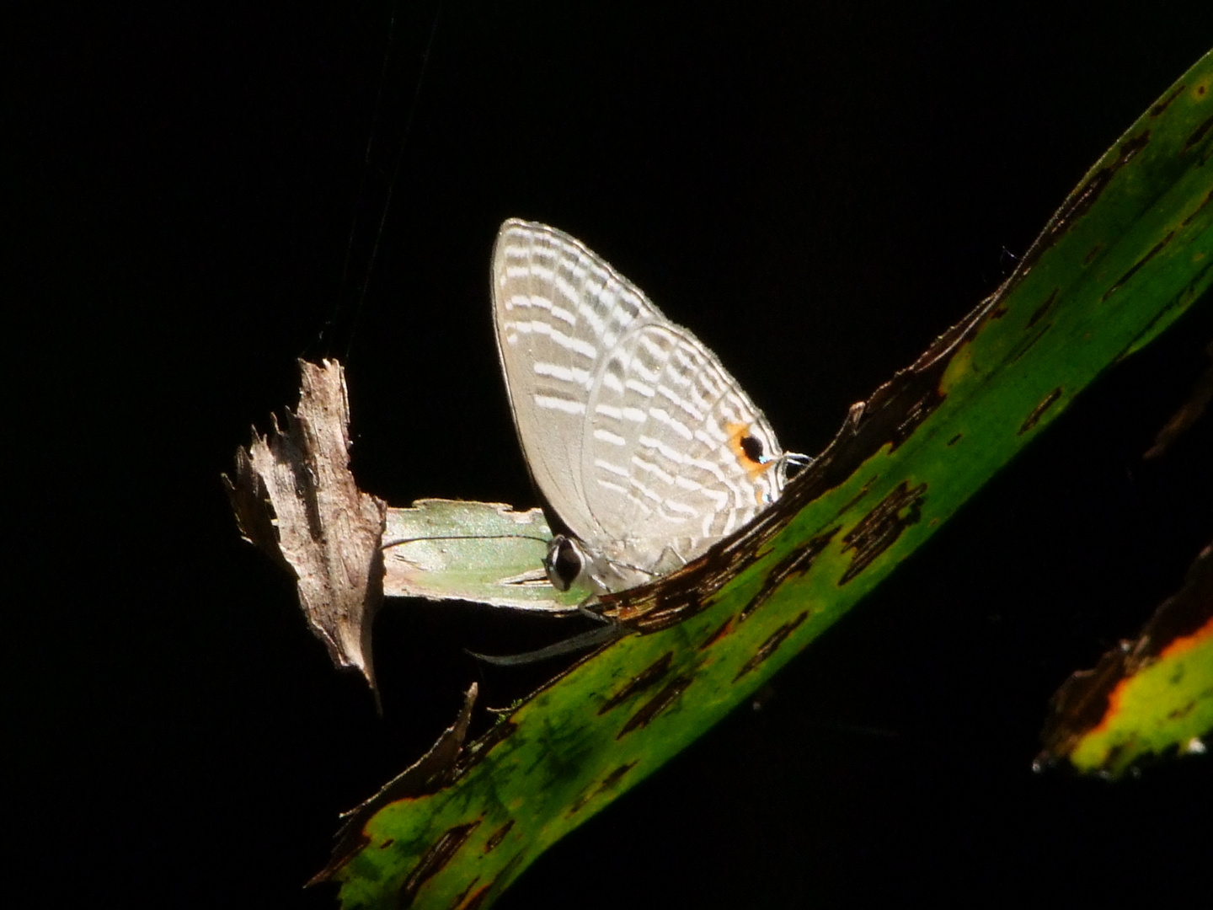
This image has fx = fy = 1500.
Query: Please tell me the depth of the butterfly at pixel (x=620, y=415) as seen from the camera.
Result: Approximately 7.5 cm.
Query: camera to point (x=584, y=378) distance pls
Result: Approximately 7.3 cm.
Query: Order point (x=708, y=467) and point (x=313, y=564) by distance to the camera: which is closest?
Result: Point (x=313, y=564).
